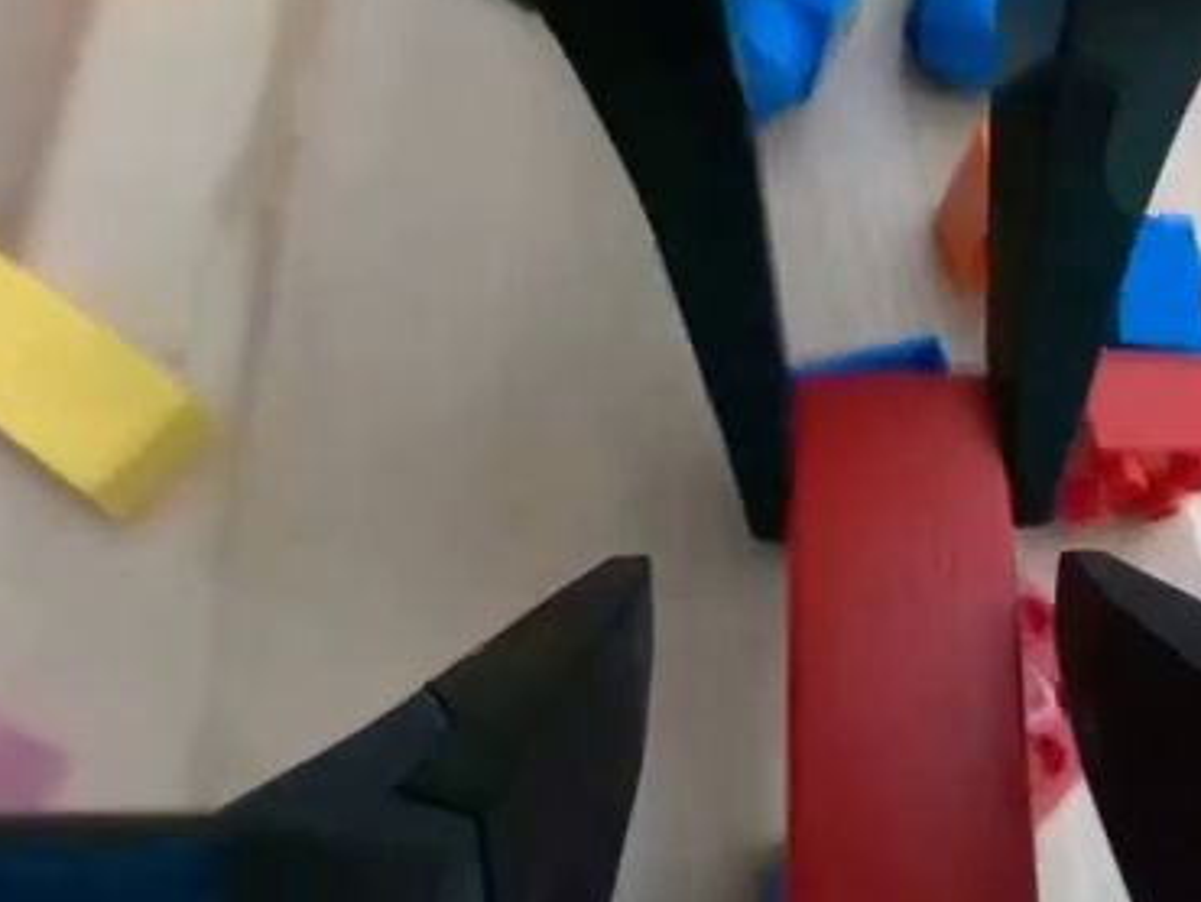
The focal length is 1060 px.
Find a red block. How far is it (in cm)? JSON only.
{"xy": [913, 897], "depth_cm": 9.7}
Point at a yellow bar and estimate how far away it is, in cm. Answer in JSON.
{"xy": [40, 371], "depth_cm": 17.9}
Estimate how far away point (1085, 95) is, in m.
0.103
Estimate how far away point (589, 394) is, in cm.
20.8
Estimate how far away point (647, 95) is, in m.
0.104
